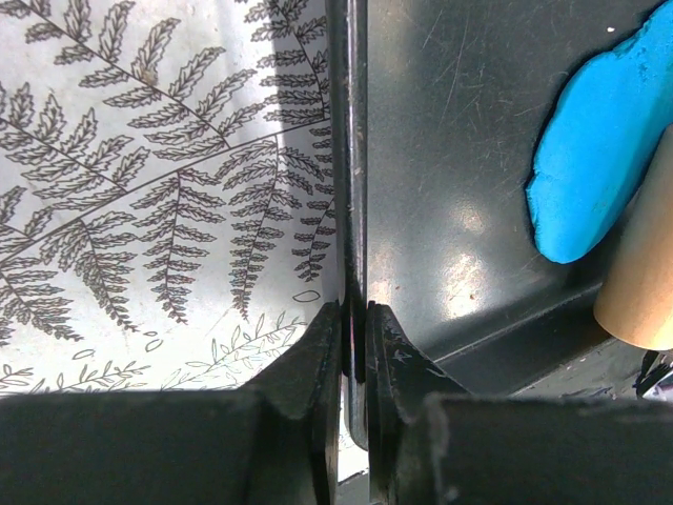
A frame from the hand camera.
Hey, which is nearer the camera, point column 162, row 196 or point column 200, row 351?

point column 162, row 196

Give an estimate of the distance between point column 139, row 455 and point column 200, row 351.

0.111 m

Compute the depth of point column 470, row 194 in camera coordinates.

0.151 m

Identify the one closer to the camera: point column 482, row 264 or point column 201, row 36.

point column 201, row 36

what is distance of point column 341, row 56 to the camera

0.101 m

